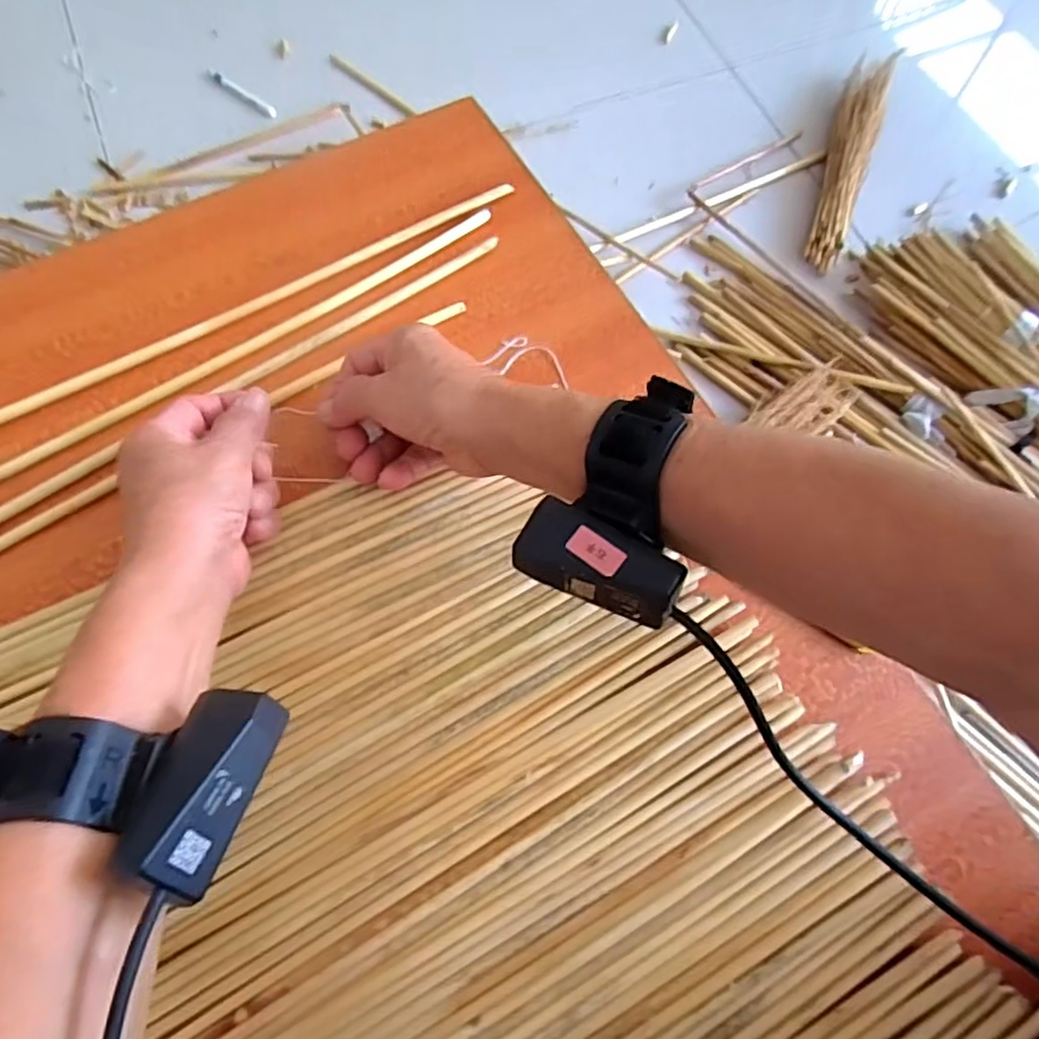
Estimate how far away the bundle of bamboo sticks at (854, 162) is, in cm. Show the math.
Opposite edges: (873, 63), (816, 272)
True size ~ 26.1 cm
Apparent size = sqrt((873 - 816)**2 + (272 - 63)**2) = 217 px
Focal length ~ 670 px
Depth = focal length * true size / apparent size = 670 * 26.1 / 217 = 80.6 cm
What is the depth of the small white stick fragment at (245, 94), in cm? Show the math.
Opposite edges: (206, 71), (276, 117)
True size ~ 10.8 cm
Apparent size = sqrt((276 - 206)**2 + (117 - 71)**2) = 84 px
Depth = focal length * true size / apparent size = 670 * 10.8 / 84 = 86.1 cm
